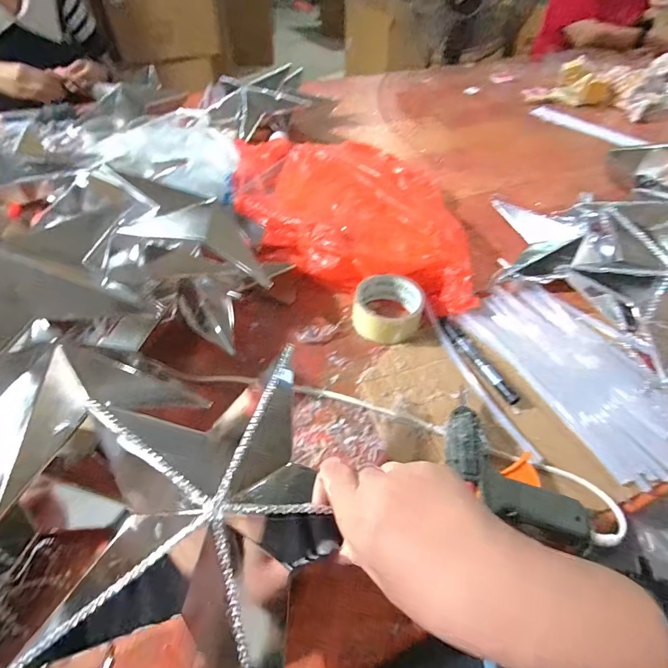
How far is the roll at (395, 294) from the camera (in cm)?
48.0
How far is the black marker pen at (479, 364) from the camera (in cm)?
44.3
